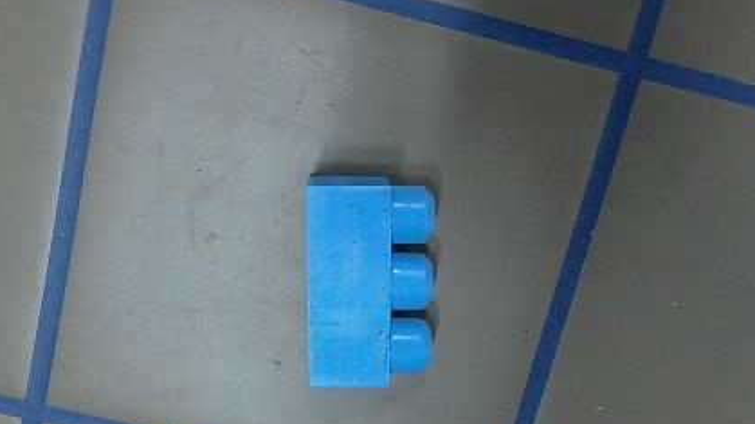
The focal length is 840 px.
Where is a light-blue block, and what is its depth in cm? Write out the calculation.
Location: (363, 217)
Edges: (371, 177), (371, 387)
Span in pixels = 387 - 177 = 210 px
True span ≈ 9.6 cm
Distance = focal length × true span / span in pixels = 840 × 9.6 / 210 = 38.4 cm
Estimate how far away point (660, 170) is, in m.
0.40
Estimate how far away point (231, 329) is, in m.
0.41
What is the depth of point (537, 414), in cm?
42.6
